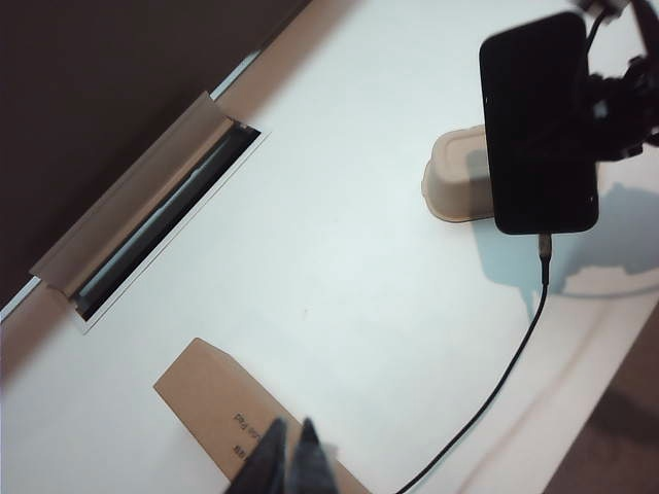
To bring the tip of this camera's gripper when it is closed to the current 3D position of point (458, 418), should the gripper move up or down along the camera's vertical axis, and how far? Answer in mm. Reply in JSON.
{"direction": "down", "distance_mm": 122}

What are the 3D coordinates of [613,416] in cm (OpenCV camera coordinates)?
(23.8, 14.6, 40.7)

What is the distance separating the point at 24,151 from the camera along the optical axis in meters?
0.609

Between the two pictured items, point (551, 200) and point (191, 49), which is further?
point (191, 49)

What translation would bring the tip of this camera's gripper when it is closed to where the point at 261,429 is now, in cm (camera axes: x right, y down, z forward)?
(-6.1, 12.7, 33.2)

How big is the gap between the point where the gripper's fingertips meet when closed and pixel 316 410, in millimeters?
414

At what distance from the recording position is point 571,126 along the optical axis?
0.342m

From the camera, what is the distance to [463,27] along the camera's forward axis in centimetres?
70.7

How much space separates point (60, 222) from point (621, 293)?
727 millimetres

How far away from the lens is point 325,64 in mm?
770

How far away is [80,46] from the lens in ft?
1.969

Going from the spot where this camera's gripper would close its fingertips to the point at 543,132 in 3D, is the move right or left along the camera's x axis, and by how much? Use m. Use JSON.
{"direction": "right", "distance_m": 0.166}

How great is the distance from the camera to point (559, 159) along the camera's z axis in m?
0.359

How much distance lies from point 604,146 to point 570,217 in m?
0.063

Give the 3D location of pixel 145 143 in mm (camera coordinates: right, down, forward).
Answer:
(-302, -164, 736)

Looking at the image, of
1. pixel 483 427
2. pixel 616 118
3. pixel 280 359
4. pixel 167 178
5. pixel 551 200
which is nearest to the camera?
pixel 616 118

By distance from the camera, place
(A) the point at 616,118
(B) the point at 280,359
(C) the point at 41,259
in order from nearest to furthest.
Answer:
1. (A) the point at 616,118
2. (B) the point at 280,359
3. (C) the point at 41,259

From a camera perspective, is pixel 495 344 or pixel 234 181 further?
pixel 234 181

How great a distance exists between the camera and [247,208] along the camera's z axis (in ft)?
2.181

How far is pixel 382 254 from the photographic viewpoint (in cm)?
55.6

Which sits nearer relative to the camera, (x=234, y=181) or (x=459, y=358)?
(x=459, y=358)

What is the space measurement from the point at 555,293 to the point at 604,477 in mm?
166

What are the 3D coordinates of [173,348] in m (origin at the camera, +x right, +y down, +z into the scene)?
(-0.205, 0.125, 0.584)

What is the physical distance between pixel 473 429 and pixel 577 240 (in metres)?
0.223

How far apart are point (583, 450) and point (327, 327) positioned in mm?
269

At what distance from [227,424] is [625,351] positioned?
0.371m

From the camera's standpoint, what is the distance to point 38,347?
0.657 metres
